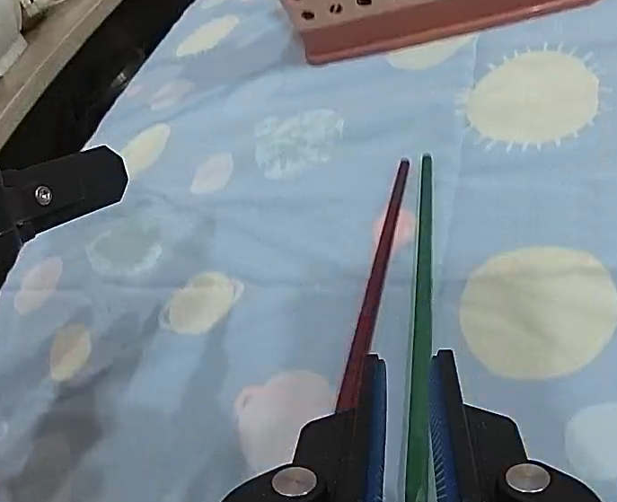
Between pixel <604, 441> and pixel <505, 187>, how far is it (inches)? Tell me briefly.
About 4.2 inches, straight-line.
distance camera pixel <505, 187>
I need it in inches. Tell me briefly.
Looks like 8.1 inches.
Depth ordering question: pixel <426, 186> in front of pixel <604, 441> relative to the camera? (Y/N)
N.
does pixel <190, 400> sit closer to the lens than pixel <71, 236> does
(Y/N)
Y.
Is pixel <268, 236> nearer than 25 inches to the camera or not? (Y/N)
Y.
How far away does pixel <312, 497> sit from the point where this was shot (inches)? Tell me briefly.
It's roughly 3.0 inches from the lens.
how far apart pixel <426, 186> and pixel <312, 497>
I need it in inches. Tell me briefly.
Looks like 6.7 inches.
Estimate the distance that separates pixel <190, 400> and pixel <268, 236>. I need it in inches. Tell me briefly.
They're about 3.2 inches apart.
